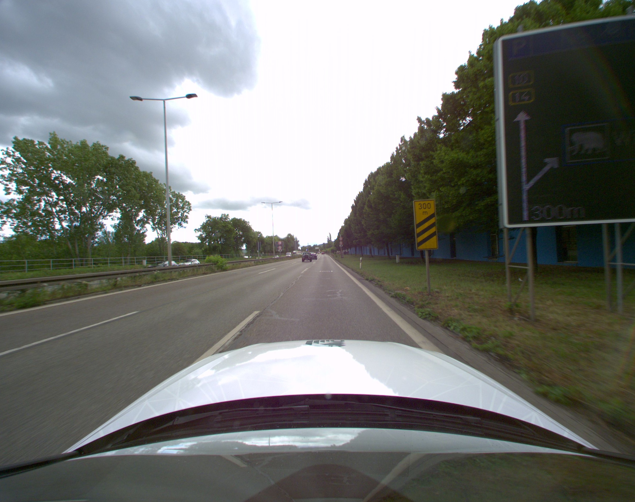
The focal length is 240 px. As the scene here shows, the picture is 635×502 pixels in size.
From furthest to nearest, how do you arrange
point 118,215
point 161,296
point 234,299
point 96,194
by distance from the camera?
point 118,215, point 96,194, point 161,296, point 234,299

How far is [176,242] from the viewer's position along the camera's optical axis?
53283 mm

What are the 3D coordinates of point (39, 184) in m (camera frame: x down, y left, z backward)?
(-7.93, 35.15, -29.56)

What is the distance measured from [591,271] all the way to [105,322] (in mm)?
19710

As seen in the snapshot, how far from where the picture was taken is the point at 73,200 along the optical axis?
31.6m

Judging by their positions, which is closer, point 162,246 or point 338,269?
point 338,269

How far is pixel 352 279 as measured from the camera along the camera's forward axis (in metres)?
13.5

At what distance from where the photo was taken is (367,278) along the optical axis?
13662 millimetres

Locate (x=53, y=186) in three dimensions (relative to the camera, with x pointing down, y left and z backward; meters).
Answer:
(-7.83, 33.98, -30.04)

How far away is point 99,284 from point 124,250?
117 ft

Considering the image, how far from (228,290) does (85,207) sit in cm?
3794

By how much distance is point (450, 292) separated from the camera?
7.54 m

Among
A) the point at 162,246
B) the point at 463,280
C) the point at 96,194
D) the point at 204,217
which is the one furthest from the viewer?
the point at 204,217

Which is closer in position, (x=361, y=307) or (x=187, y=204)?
(x=361, y=307)

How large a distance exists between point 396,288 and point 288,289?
4.40 m

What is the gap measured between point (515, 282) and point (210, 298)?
11.2 m

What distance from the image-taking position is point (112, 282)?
412 inches

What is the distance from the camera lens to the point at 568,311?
4.93m

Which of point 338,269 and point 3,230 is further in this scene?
point 3,230

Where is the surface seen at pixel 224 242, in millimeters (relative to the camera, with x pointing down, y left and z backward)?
(-2032, 28453, -69522)

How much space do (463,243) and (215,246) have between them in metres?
61.0

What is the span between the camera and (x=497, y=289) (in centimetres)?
770

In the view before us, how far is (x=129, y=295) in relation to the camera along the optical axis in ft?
29.6
